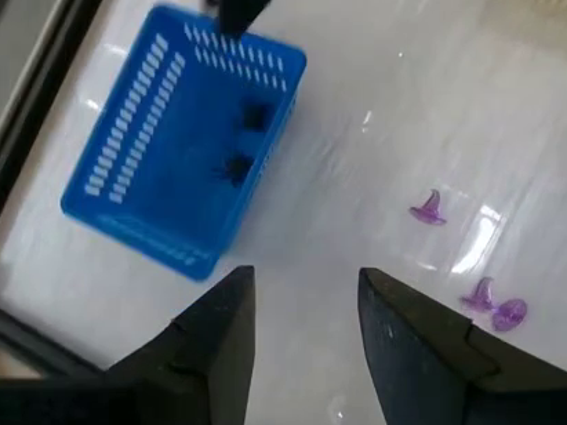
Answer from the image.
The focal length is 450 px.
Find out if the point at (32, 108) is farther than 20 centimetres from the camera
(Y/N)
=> Y
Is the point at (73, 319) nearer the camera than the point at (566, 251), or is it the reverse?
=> The point at (566, 251)
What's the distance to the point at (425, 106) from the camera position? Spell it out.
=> Thirty-one centimetres
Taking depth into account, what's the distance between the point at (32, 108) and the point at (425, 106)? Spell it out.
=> Thirty centimetres
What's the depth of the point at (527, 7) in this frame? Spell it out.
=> Thirty centimetres
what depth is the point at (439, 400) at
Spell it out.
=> Seven centimetres
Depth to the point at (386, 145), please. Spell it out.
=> Thirty-one centimetres
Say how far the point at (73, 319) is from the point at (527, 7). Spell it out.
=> Forty centimetres
